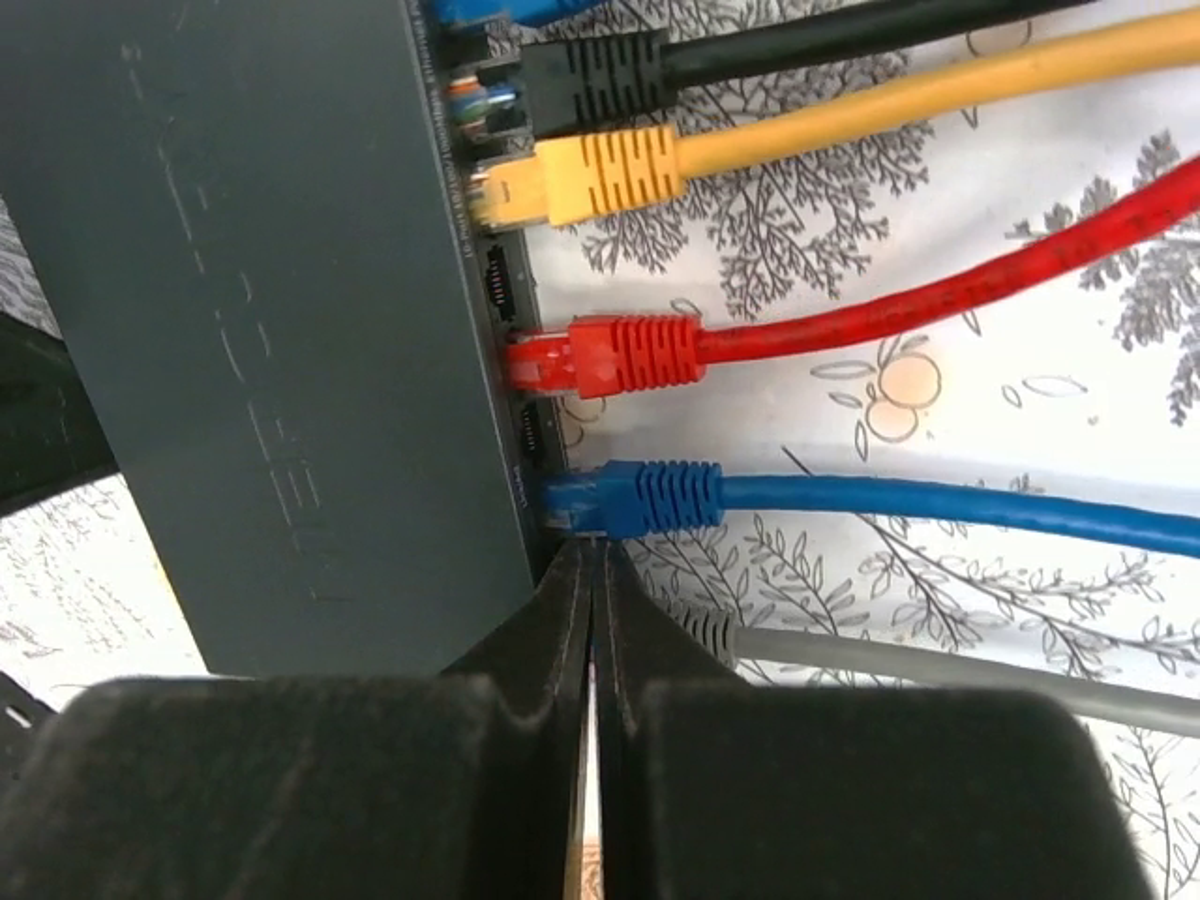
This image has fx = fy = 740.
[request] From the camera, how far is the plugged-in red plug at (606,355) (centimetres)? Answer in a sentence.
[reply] The image puts the plugged-in red plug at (606,355) at a depth of 12.7 centimetres.
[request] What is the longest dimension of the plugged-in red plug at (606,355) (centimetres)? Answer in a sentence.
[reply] Tip to tip, the plugged-in red plug at (606,355) measures about 3.4 centimetres.
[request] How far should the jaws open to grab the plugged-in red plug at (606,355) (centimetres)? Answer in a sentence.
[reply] To grasp the plugged-in red plug at (606,355), the gripper must open about 1.3 centimetres.
